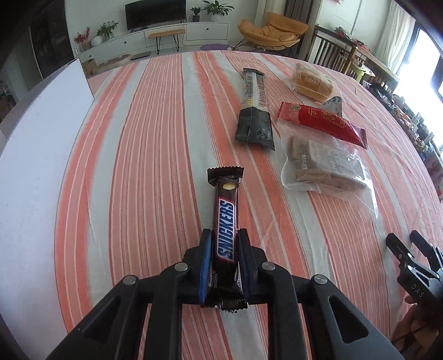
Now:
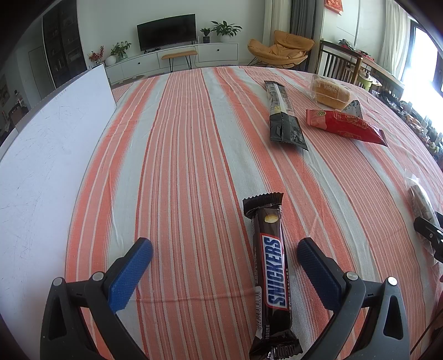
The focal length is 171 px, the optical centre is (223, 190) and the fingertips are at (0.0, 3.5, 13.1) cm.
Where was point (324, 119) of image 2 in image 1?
[297, 115]
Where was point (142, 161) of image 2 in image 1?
[113, 161]
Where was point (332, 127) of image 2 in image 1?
[306, 123]
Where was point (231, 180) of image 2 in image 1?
[192, 181]
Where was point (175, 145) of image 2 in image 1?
[144, 144]
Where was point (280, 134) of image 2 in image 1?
[247, 132]
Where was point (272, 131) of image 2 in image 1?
[239, 129]
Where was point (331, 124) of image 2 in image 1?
[305, 120]
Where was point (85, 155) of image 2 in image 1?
[62, 157]
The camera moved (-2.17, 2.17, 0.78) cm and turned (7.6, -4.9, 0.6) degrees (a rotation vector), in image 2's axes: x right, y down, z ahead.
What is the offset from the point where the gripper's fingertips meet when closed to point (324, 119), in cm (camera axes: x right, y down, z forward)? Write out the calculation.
In image 1: (297, 115)
Lens distortion: too large to triangulate
Depth: about 18.2 cm
Right of the camera: about 13.2 cm
Down from the camera: about -9.3 cm
From the fingertips = (right, down, depth) - fingertips = (13.2, -9.3, 18.2) - (0.0, 3.5, 13.1) = (13.2, -12.8, 5.1) cm
If I closed now, would that point be between the fingertips? no
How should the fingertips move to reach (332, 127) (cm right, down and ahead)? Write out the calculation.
In image 1: (306, 123)
Lens distortion: too large to triangulate
Depth: about 18.4 cm
Right of the camera: about 14.6 cm
Down from the camera: about -8.4 cm
From the fingertips = (right, down, depth) - fingertips = (14.6, -8.4, 18.4) - (0.0, 3.5, 13.1) = (14.6, -11.9, 5.3) cm
If I closed now, would that point be between the fingertips? no
